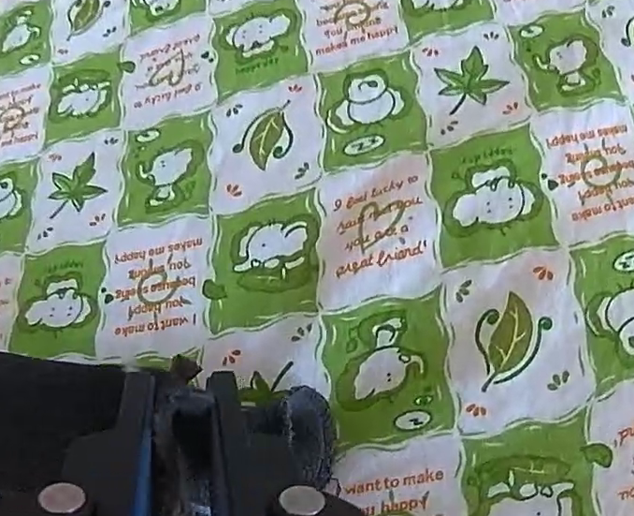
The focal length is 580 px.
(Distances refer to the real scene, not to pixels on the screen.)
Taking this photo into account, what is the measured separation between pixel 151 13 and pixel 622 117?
20.6 centimetres

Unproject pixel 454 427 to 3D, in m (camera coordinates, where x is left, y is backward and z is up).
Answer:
(-0.040, -0.155, -0.047)

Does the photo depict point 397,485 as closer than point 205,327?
Yes

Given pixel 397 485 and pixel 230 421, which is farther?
pixel 397 485

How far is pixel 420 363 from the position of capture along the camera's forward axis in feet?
0.549

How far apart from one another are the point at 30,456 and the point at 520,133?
0.184 metres

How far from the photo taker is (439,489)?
147mm

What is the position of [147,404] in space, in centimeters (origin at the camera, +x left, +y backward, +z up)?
(3.1, -10.3, -2.8)

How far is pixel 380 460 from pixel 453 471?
2.2 centimetres

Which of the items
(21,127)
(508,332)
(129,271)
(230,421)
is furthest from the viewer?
(21,127)

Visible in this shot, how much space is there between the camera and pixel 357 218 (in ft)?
0.632

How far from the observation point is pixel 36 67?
0.242m

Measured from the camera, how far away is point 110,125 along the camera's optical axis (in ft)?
0.748

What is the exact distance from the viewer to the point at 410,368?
16.8 centimetres

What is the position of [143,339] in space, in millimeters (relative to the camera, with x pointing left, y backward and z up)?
(60, -194, -29)

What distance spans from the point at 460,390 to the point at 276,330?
0.205 feet

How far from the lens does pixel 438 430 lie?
155 millimetres

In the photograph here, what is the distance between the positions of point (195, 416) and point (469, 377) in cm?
8.2

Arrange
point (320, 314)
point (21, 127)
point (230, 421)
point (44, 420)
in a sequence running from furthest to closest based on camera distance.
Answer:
point (21, 127)
point (320, 314)
point (44, 420)
point (230, 421)

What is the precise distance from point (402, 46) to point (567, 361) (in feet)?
0.433

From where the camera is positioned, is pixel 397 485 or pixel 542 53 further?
pixel 542 53

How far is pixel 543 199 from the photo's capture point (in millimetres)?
178

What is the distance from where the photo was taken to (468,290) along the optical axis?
17.2cm
